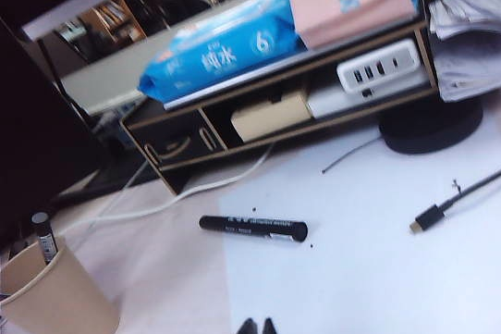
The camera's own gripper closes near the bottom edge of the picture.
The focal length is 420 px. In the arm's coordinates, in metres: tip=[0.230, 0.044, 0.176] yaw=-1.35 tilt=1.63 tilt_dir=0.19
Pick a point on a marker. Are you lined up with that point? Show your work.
Marker: pixel (254, 229)
Spot straight below the gripper: below the picture
Offset right in the picture ≈ -0.102 m
Offset up in the picture ≈ 0.248 m
Picture right, in the arm's axes = (cos(yaw), sin(yaw)) = (cos(-1.35), sin(-1.35)) = (0.219, -0.976)
Picture up, in the arm's axes = (-sin(yaw), cos(yaw)) = (0.976, 0.219)
Move = offset right × picture right + offset up × picture up = -0.102 × (0.219, -0.976) + 0.248 × (0.976, 0.219) = (0.220, 0.154) m
New position = tip + move = (0.230, 0.044) + (0.220, 0.154) = (0.450, 0.198) m
Distance to move = √(0.220² + 0.154²) = 0.269 m
Lined up (within 0.02 m)? 0.269 ≥ 0.02, so no
